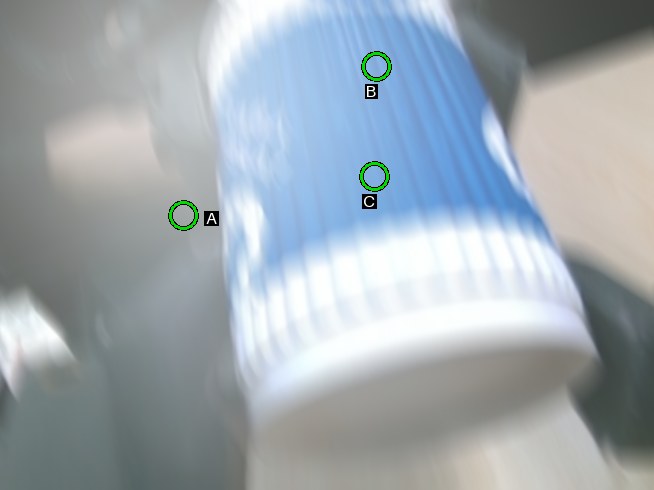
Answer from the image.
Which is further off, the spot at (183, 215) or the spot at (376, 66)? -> the spot at (183, 215)
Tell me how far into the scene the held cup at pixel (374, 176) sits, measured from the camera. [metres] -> 0.071 m
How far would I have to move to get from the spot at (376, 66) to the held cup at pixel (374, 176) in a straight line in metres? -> 0.029 m
